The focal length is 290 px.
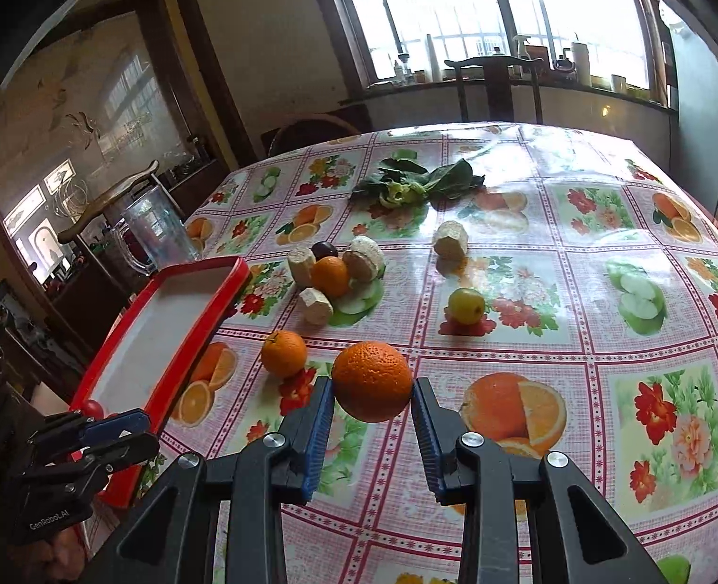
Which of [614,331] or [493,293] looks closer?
[614,331]

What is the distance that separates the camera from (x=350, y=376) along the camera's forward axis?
0.362ft

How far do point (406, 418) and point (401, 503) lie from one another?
52mm

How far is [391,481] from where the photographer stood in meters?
0.133

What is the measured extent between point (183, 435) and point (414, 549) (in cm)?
19.4

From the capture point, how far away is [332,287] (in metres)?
0.245

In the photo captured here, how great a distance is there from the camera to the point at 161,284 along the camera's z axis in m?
0.387

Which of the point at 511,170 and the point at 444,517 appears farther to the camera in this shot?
the point at 511,170

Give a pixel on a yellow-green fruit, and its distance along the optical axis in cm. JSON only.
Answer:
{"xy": [466, 305], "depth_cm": 18.9}

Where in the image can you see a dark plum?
[325, 250]

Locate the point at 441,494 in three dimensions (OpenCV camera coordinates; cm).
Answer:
(2.1, 5.3, 6.1)

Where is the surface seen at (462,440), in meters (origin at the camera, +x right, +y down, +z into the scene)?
(0.030, 0.043, 0.073)

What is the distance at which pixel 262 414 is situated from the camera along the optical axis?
0.189 meters

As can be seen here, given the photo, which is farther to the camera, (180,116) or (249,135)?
(249,135)

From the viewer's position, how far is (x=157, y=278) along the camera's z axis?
0.382 meters

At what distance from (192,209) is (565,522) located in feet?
5.537

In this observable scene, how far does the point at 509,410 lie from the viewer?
0.142 meters

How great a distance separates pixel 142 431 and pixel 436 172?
0.405 m

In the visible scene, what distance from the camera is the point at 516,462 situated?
65 millimetres
